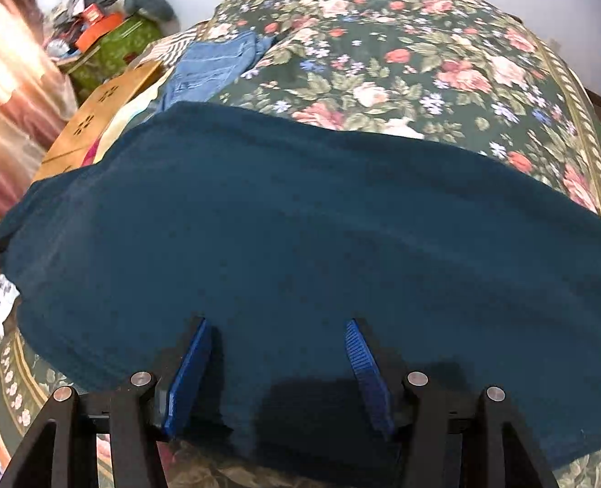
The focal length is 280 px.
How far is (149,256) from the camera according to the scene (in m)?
0.143

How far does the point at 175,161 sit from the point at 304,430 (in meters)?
0.188

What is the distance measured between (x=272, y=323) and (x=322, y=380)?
34 mm

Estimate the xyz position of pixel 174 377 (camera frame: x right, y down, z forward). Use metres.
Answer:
(-0.036, 0.039, 0.069)

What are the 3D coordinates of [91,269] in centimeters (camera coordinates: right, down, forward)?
(-13.0, 1.5, 14.0)

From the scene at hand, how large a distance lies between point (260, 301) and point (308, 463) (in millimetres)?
75

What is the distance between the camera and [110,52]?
0.916 meters

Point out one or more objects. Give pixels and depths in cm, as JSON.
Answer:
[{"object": "floral bedspread", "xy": [422, 68], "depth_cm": 22.6}]

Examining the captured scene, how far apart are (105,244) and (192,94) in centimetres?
32.8

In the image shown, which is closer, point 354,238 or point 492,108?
point 354,238

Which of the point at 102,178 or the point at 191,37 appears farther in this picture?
the point at 191,37

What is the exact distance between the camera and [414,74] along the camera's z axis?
22.8 cm

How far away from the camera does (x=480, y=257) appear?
0.408 ft

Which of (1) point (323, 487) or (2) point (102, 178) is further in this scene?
(2) point (102, 178)

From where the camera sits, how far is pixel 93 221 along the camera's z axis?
16.2 centimetres

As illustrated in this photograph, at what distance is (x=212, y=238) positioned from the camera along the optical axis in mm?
146

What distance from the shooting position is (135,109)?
16.31 inches

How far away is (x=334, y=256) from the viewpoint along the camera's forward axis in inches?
5.28
